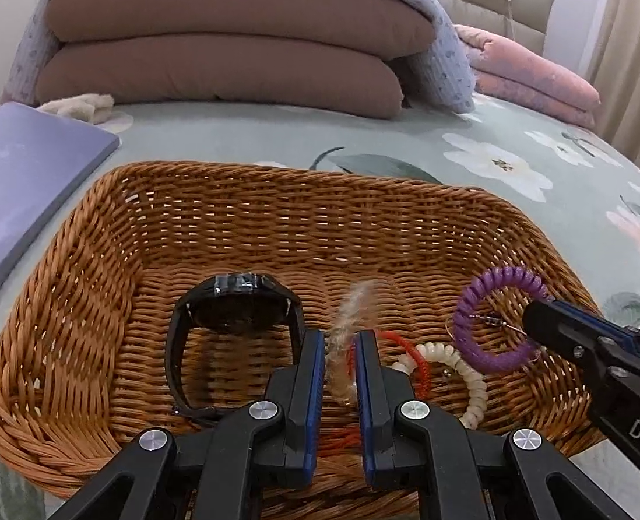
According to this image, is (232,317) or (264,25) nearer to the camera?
(232,317)

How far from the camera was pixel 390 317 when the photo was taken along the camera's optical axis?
20.7 centimetres

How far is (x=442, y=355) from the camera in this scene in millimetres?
173

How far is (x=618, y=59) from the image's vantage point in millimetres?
1248

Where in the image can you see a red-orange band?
(408, 349)

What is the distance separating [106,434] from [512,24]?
6.613 ft

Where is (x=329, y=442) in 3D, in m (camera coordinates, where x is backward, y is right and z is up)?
(-0.145, 0.003, -0.081)

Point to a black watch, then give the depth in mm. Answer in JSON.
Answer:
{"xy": [234, 314], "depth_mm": 153}

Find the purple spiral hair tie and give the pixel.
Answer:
[496,314]

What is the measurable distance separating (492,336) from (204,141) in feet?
1.154

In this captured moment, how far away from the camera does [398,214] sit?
23.3cm

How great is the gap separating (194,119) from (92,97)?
14.8cm

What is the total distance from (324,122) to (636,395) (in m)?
0.488

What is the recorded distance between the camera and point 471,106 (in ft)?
2.076

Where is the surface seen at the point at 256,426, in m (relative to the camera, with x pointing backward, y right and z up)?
(-0.072, -0.014, -0.036)

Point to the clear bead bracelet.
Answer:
(344, 331)

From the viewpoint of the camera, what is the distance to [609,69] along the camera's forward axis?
1337 mm

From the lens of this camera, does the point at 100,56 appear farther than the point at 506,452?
Yes

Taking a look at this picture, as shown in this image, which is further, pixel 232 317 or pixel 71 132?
pixel 71 132

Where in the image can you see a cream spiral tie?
(461, 372)

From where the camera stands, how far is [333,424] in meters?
0.154

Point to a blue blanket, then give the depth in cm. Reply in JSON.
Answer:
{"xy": [234, 39], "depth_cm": 44.2}

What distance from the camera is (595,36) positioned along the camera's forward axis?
138.6 centimetres
